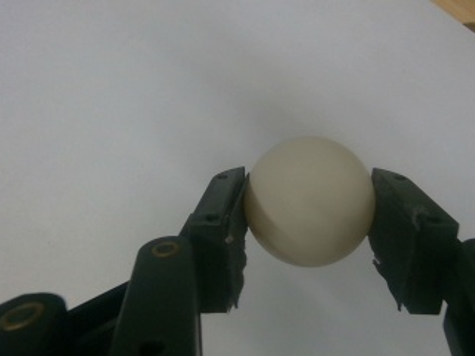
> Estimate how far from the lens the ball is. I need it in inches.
It's about 3.5 inches away.
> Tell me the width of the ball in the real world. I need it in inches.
Maybe 1.5 inches.
